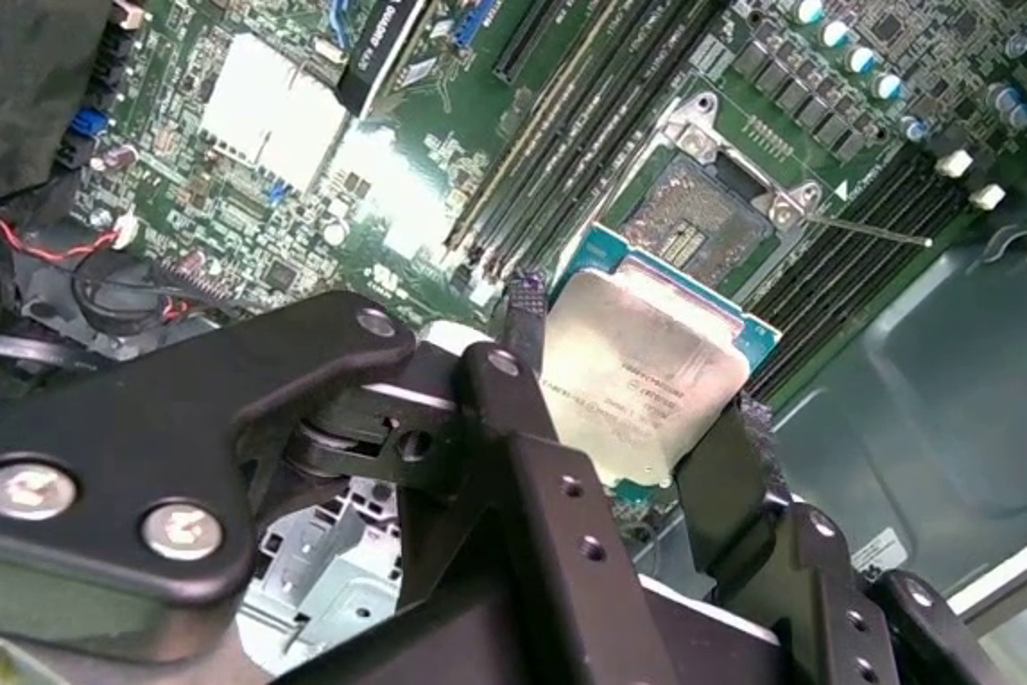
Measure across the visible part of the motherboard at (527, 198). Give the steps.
Actual size ≈ 36.8 cm
Edge pixels: (79, 198), (1004, 198)
Apparent size = 1004 - 79 = 925 px
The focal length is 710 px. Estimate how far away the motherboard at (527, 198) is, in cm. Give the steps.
Depth = focal length · actual size / apparent size = 710 · 36.8 / 925 = 28.2 cm
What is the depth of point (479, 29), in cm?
25.5
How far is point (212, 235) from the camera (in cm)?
29.9
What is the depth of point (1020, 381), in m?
0.234
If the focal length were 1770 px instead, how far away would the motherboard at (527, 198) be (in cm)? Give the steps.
Depth = focal length · actual size / apparent size = 1770 · 36.8 / 925 = 70.4 cm
